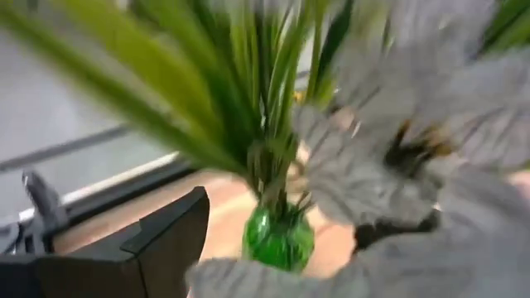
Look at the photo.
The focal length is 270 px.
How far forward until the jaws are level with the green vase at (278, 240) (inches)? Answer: 3.1 inches.
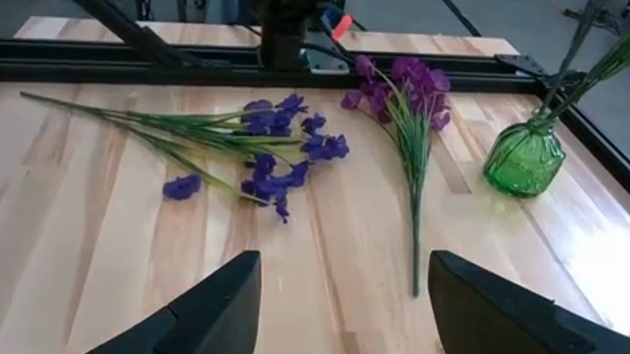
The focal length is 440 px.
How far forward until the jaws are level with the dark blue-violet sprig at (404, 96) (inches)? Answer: 16.6 inches.
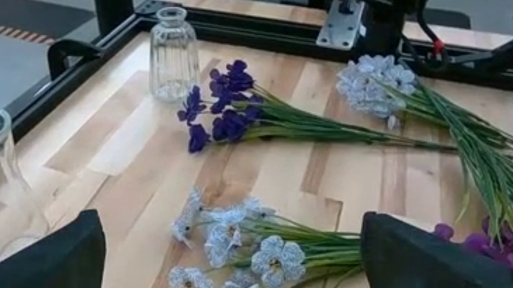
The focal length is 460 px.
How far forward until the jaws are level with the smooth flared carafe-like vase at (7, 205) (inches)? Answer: 8.1 inches.
